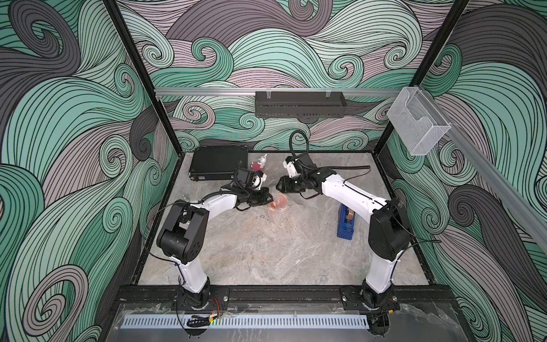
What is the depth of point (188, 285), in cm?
60.2
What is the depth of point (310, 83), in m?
0.96
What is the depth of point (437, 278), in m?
0.83
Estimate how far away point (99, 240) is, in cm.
69.2
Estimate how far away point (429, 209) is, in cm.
88.0
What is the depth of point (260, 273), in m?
0.81
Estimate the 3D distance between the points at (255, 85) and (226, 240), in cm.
71.0
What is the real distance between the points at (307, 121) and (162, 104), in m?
0.75
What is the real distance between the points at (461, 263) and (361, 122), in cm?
73.5
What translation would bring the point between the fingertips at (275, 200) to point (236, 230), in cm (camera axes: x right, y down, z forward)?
-17.2, 13.6, 0.9
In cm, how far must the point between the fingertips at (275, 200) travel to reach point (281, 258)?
23.8
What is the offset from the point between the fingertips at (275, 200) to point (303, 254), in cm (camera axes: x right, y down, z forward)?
11.7, 21.3, -5.7
